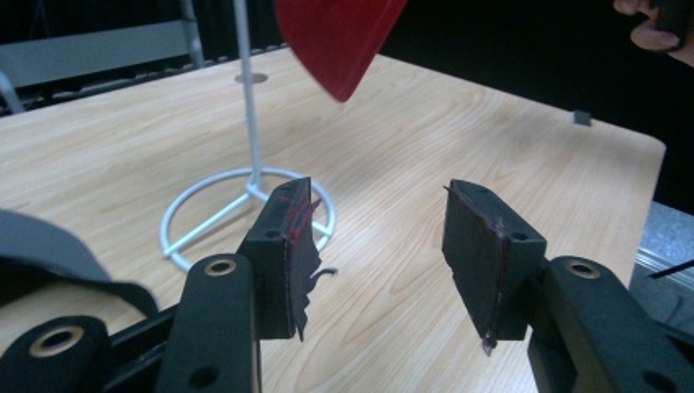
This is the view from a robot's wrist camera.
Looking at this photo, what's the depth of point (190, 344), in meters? Measured from the camera, point (190, 344) is 0.052 meters away.
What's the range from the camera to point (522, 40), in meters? The distance between the lens and point (522, 40) is 1.185 meters.
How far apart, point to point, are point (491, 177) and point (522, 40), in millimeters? The direct distance between point (491, 177) and point (522, 40) works out to 1065 millimeters.
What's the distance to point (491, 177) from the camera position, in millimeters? The depth of point (491, 177) is 360 millimeters.
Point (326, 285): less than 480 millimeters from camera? Yes
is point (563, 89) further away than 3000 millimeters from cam No
